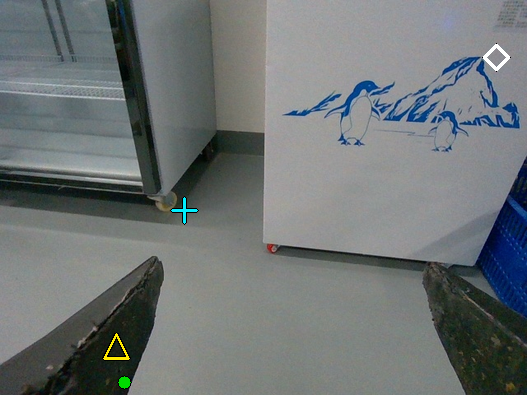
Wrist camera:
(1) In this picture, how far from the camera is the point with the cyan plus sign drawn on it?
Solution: 45.0 inches.
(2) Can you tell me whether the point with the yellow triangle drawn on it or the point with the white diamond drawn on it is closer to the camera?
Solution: The point with the yellow triangle drawn on it.
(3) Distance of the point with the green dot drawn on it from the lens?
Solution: 3.1 inches.
